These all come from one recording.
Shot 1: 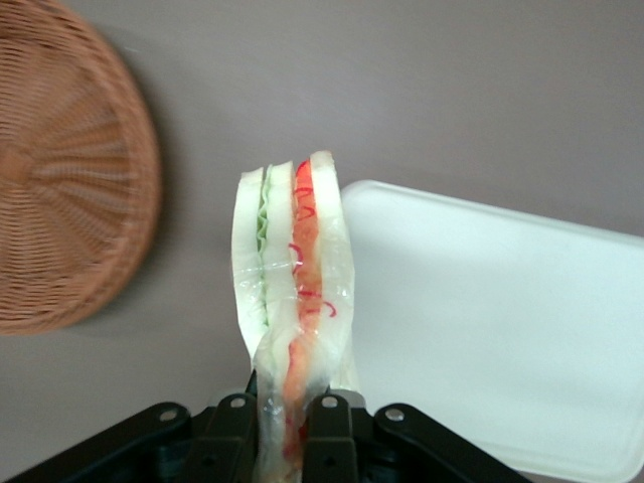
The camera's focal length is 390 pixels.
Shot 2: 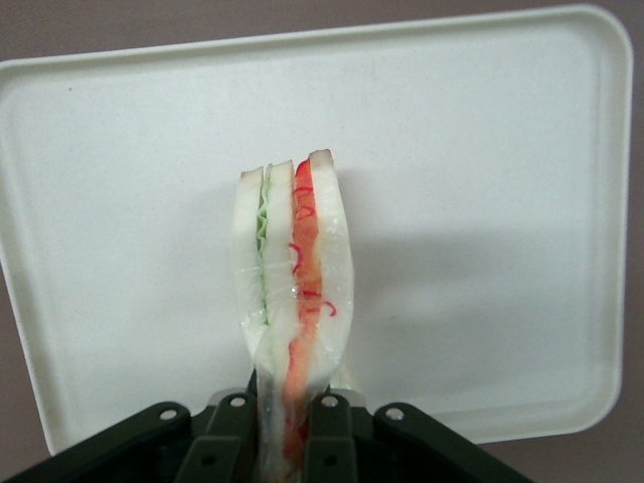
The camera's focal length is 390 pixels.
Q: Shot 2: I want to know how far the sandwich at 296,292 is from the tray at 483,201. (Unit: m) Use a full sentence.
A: The Euclidean distance from the sandwich at 296,292 to the tray at 483,201 measures 0.150 m.
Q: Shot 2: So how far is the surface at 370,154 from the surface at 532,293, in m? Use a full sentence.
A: The distance of the surface at 370,154 from the surface at 532,293 is about 0.139 m.
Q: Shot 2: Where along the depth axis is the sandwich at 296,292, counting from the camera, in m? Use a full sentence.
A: The camera is separated from the sandwich at 296,292 by 0.151 m.
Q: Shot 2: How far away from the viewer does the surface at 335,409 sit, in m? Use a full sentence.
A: In camera coordinates, the surface at 335,409 has a depth of 0.114 m.
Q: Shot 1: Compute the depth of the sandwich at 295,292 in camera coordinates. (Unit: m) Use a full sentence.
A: By my estimate, the sandwich at 295,292 is 0.153 m from the camera.
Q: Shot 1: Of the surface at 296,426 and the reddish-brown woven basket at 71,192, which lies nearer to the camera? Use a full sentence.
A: Comparing how far the surface at 296,426 and the reddish-brown woven basket at 71,192 are from the camera, the nearer is the surface at 296,426.
